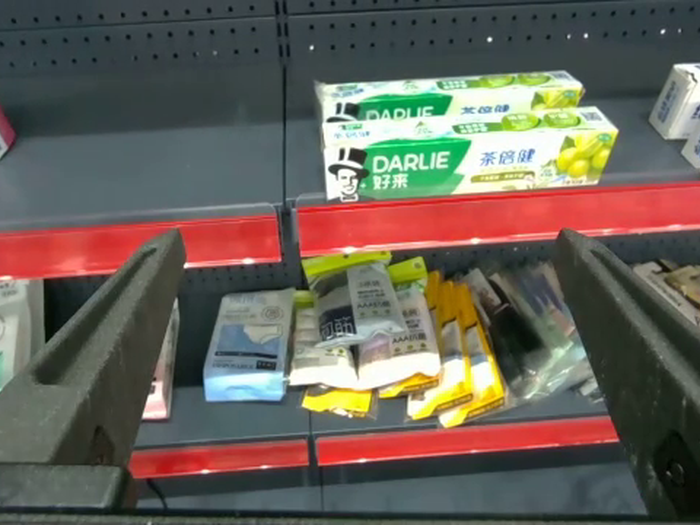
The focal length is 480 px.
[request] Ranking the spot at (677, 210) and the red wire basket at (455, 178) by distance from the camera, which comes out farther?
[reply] can't see any red wire basket
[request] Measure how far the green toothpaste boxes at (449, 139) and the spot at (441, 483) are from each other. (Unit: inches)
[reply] 30 inches
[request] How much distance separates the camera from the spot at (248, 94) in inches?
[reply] 21 inches
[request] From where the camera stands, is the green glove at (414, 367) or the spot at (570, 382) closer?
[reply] not in frame
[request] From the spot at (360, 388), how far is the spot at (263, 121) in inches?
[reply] 18 inches
